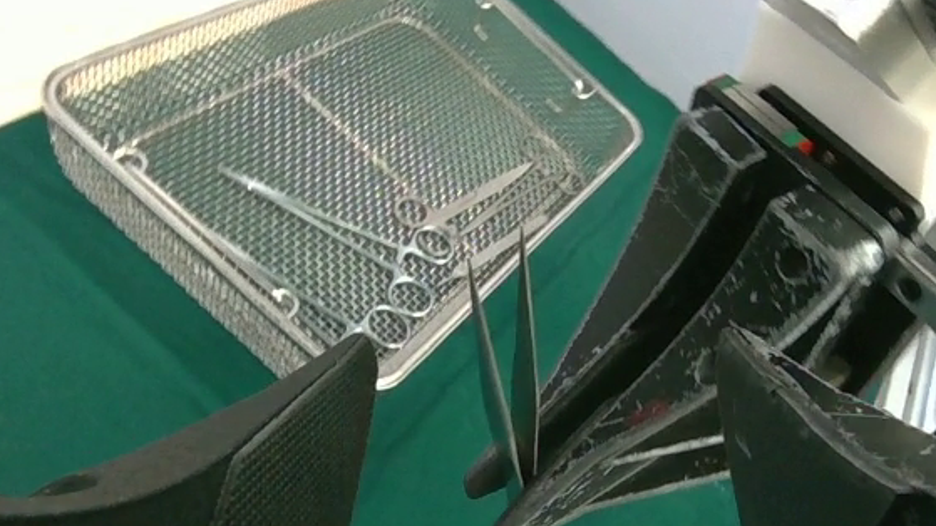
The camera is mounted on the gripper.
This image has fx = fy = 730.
Which direction and how far sideways to align the fingertips with the green cloth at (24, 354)?

Left 266 millimeters

how far ahead of the gripper tips is the green cloth along its axis

Around 114 millimeters

